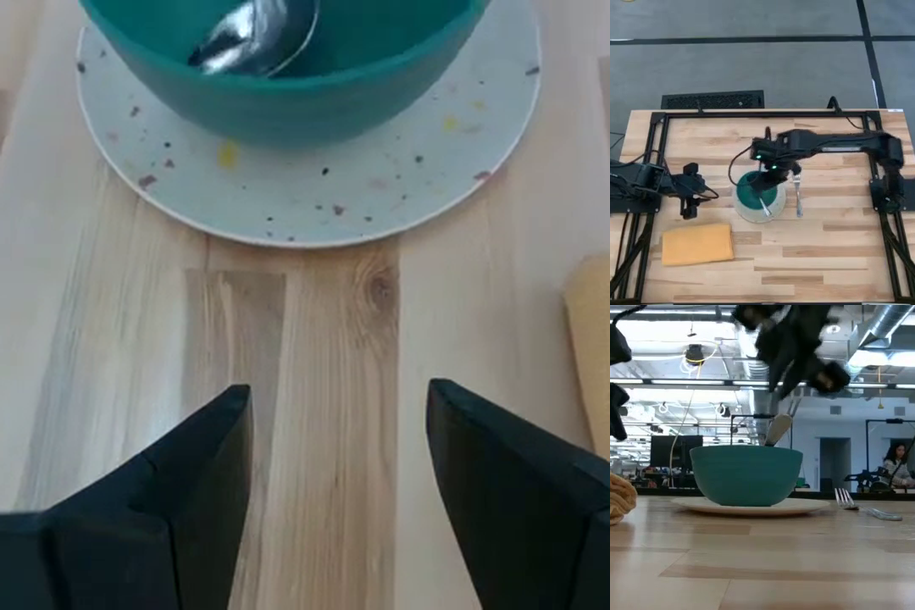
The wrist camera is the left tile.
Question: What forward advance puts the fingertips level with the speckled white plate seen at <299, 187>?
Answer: Estimated 13.5 cm.

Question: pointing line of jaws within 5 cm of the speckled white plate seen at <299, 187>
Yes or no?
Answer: Yes

